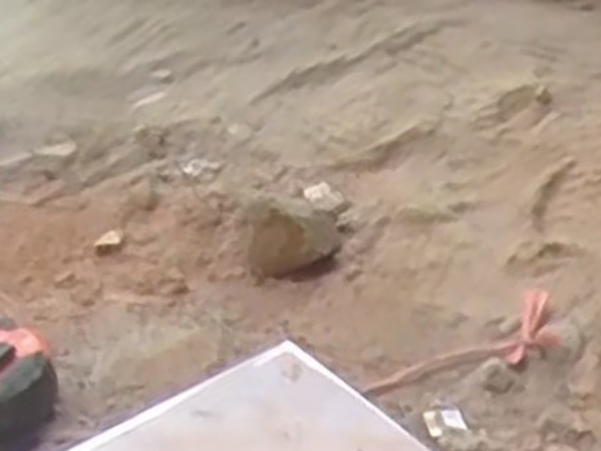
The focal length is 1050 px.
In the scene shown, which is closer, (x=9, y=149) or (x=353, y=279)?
(x=353, y=279)

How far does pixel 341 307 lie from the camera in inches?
30.36

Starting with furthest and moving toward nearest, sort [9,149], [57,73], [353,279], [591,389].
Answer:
1. [57,73]
2. [9,149]
3. [353,279]
4. [591,389]

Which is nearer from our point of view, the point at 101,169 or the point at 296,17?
the point at 101,169

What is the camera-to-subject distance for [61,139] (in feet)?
3.455

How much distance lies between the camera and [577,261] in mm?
784

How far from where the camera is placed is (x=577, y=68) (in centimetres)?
105.9

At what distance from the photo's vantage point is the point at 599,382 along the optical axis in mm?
672

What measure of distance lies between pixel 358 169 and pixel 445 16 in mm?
295

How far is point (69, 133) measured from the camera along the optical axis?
3.479 ft

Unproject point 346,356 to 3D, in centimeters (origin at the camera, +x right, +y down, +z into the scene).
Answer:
(3.2, 8.9, 71.4)

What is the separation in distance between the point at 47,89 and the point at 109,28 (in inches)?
5.09

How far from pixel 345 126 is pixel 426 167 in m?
0.118

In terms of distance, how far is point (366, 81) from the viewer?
1.094 meters

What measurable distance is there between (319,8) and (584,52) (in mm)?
307

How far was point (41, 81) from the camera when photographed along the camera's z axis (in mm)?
1170

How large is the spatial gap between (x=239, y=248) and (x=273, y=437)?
0.387 meters

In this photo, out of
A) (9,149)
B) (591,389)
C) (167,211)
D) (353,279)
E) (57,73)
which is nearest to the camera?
(591,389)

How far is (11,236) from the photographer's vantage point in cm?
89.7

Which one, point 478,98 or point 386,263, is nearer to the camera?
point 386,263

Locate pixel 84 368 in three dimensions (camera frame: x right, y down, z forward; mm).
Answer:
(-145, 97, 729)

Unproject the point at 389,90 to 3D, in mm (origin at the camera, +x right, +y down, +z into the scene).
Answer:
(91, -137, 1074)

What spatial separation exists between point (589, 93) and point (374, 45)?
0.245m
